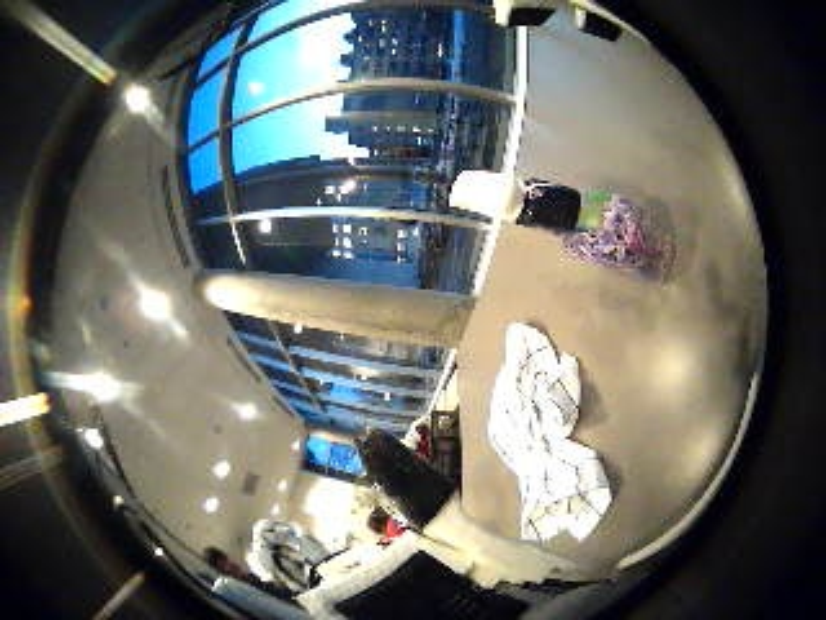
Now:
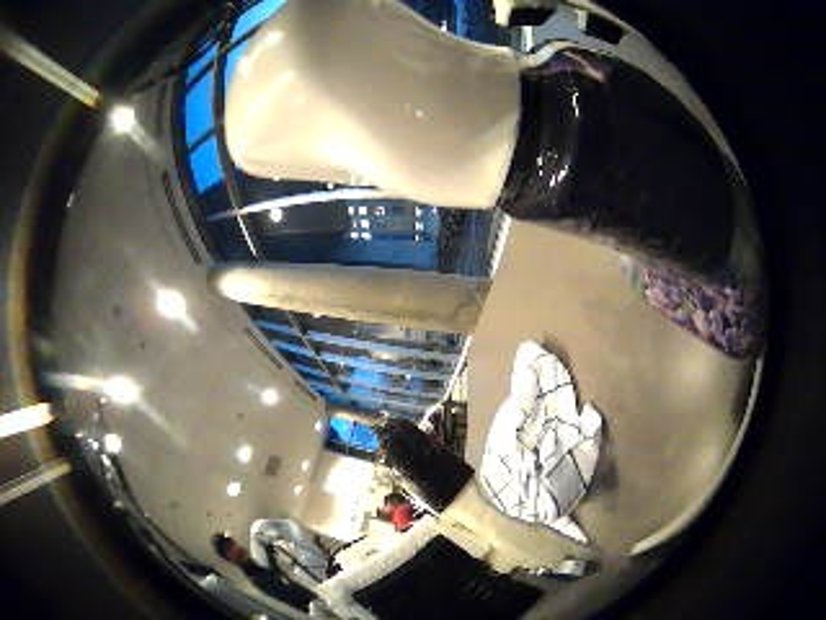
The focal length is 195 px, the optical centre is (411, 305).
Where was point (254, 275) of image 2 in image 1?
[240, 281]
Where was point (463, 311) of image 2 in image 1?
[445, 326]
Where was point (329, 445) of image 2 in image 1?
[307, 466]
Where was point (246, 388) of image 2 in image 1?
[225, 401]
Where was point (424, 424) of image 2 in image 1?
[411, 435]
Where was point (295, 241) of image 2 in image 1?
[281, 254]
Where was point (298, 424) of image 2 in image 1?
[276, 442]
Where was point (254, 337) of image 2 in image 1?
[235, 348]
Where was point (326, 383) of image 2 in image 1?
[305, 401]
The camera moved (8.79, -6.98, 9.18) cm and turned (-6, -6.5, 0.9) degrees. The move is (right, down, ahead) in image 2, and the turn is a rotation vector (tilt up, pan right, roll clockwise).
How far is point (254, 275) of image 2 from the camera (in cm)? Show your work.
Same point in image 1: (240, 281)
Lens distortion: too large to triangulate
Estimated depth ≈ 199.7 cm
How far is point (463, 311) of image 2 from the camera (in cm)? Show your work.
Same point in image 1: (445, 326)
Lens distortion: small
Corrected for the turn = (445, 326) rotated by (6, 6.5, -0.9) degrees = (468, 305)
Disparity in y = 305 − 311 = -6 px, too small to triangulate
Estimated depth ≈ 175.5 cm
